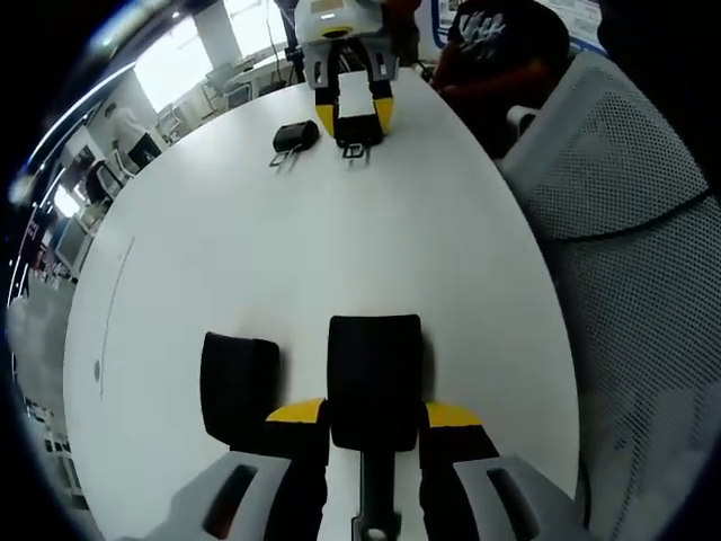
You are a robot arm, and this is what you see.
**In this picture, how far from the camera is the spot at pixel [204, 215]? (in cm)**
22.0 cm

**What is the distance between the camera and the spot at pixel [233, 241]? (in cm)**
19.4 cm

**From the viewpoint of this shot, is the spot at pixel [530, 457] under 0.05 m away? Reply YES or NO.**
NO

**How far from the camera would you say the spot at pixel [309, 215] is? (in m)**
0.192 m

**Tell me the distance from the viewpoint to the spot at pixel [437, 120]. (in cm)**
24.0 cm

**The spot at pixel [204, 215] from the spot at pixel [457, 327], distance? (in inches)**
11.0 in

